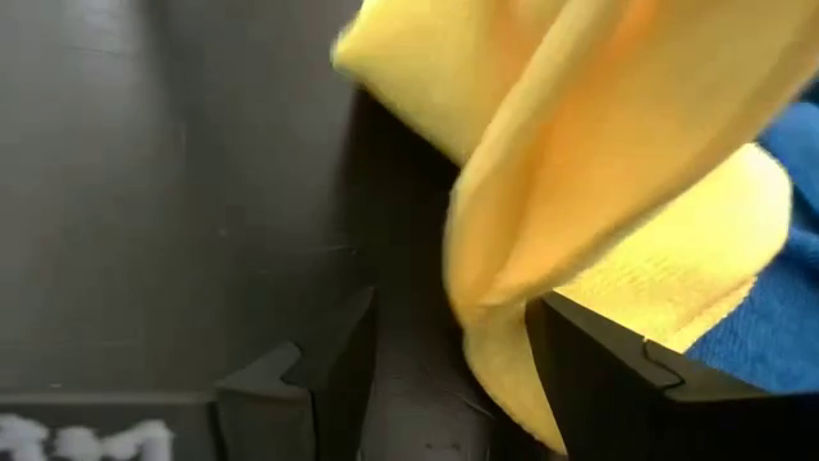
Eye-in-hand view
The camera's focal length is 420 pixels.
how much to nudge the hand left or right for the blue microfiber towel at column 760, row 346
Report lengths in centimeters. right: 8.9
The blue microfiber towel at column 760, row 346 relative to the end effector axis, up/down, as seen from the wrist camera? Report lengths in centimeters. down: 1.6
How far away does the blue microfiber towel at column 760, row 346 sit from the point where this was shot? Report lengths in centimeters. 11.7
